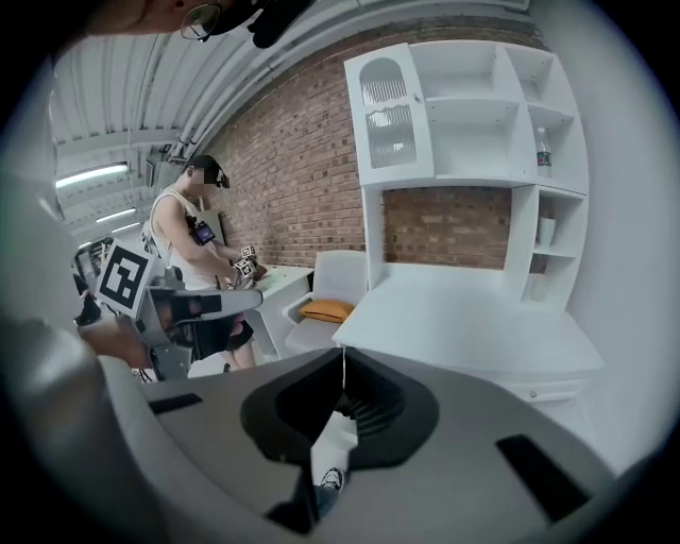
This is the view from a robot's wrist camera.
The point at [344, 311] lies at a distance from the white desk near [468, 318] of about 68 centimetres.
The straight-line distance between the point at [249, 142] and the point at [287, 123] is 54 centimetres.
Measured from the camera, the farther of the white desk near [468, 318] and the point at [249, 142] is the point at [249, 142].
The point at [469, 172] and the point at [408, 378] sit about 92 centimetres from each other.
Measured from the camera, the point at [287, 364] is 8 centimetres away.
Measured from the camera, the point at [287, 123] is 97 centimetres away.
The point at [332, 257] appears at a camera distance of 116 centimetres.
